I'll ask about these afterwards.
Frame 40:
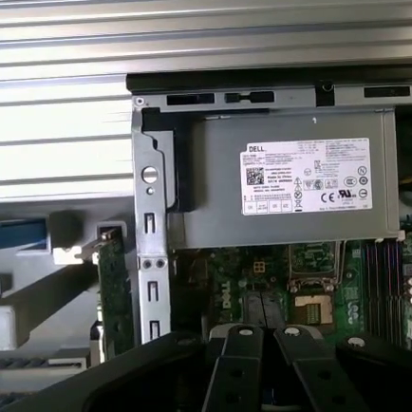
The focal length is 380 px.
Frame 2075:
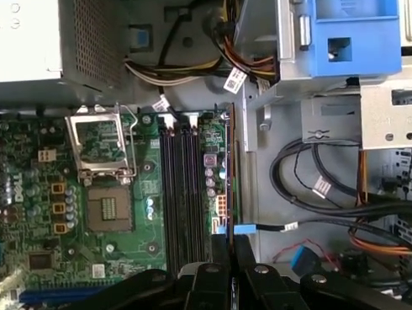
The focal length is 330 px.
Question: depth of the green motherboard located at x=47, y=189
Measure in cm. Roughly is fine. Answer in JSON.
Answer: {"result_cm": 31}

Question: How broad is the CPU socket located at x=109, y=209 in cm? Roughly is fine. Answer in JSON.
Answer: {"result_cm": 4}

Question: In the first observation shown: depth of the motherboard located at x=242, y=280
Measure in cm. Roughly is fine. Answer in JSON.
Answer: {"result_cm": 36}

